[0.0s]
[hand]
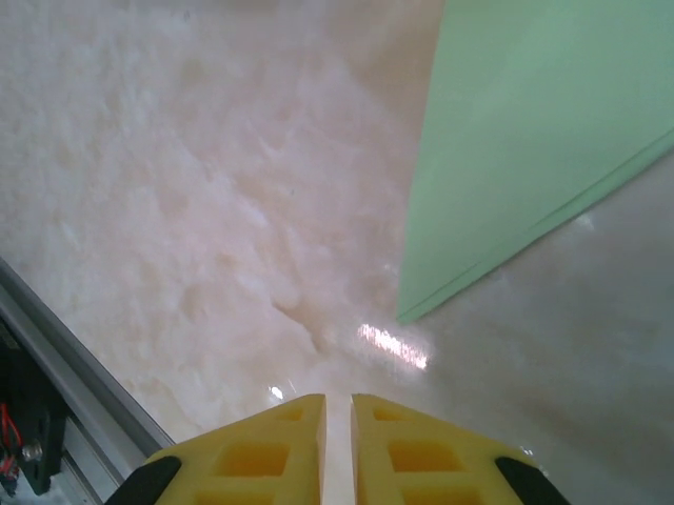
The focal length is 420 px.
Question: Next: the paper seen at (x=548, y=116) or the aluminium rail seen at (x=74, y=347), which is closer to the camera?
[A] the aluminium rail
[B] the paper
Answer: [B] the paper

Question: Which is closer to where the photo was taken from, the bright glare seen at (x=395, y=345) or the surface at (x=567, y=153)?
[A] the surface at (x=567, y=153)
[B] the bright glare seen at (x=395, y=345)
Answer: [A] the surface at (x=567, y=153)

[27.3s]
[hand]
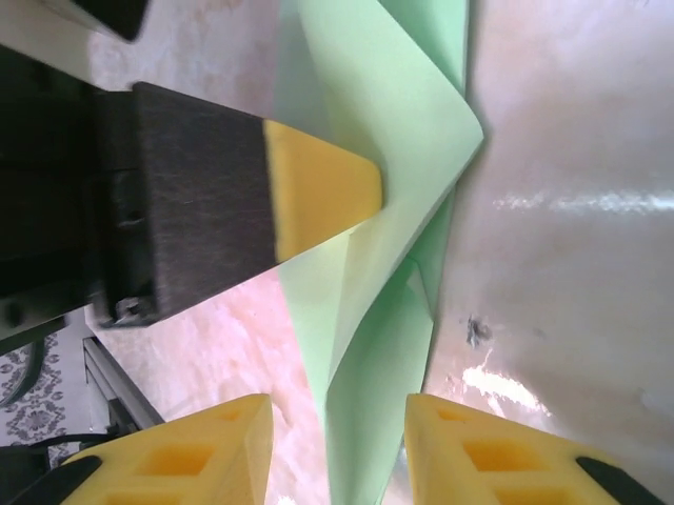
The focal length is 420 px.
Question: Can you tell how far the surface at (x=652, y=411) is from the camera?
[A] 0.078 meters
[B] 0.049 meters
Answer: [A] 0.078 meters

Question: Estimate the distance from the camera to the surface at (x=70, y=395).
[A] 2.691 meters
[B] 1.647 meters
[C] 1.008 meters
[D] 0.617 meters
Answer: [D] 0.617 meters

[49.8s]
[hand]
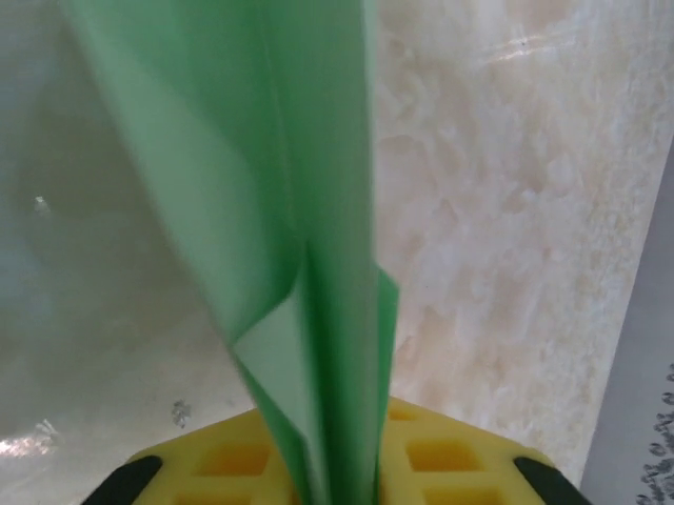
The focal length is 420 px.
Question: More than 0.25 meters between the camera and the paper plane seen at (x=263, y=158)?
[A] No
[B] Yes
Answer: [A] No

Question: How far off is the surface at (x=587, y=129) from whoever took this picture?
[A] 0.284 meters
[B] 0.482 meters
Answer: [A] 0.284 meters

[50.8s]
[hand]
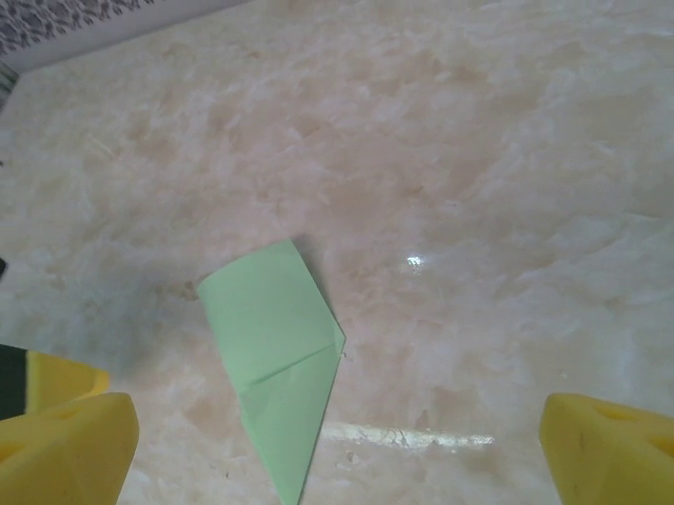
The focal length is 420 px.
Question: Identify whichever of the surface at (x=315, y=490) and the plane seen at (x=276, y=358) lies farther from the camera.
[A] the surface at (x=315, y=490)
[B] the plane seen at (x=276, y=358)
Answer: [B] the plane seen at (x=276, y=358)

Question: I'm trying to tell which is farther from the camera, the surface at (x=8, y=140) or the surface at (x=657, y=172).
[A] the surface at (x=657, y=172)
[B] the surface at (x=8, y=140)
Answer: [B] the surface at (x=8, y=140)

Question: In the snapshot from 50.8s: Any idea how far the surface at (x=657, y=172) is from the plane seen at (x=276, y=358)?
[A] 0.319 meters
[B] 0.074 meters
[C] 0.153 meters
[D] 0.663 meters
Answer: [A] 0.319 meters

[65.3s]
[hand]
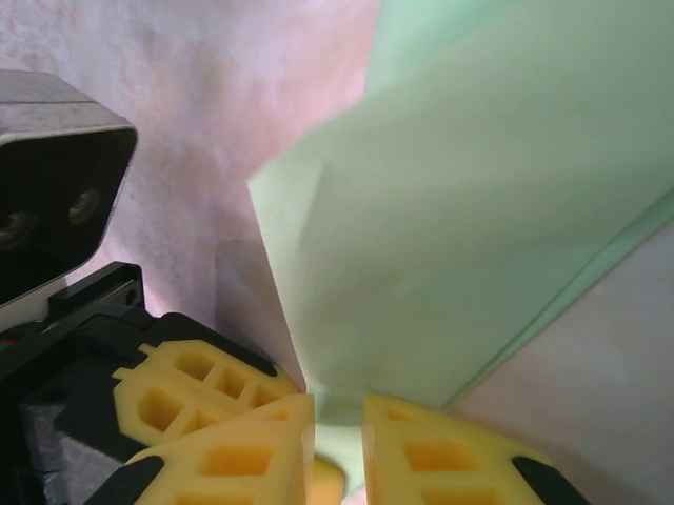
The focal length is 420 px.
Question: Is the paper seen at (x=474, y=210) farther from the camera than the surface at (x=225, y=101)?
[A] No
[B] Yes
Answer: [A] No

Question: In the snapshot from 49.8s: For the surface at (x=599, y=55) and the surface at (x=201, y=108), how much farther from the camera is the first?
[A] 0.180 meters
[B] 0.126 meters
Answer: [A] 0.180 meters

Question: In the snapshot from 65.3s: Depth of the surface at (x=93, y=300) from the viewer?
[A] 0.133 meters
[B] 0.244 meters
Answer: [A] 0.133 meters

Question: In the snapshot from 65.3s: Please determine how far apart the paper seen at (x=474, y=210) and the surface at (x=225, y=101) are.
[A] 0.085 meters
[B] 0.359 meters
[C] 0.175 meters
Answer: [A] 0.085 meters

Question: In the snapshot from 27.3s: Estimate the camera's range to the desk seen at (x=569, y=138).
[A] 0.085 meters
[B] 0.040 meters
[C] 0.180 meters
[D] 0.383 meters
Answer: [A] 0.085 meters

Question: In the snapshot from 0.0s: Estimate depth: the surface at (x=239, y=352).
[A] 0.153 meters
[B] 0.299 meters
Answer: [A] 0.153 meters

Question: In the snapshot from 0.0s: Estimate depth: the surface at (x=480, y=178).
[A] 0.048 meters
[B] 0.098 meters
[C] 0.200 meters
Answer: [B] 0.098 meters

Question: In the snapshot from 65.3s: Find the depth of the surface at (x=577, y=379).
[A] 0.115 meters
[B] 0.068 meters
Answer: [B] 0.068 meters

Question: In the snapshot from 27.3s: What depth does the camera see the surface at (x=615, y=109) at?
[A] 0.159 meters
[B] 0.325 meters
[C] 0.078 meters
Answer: [C] 0.078 meters

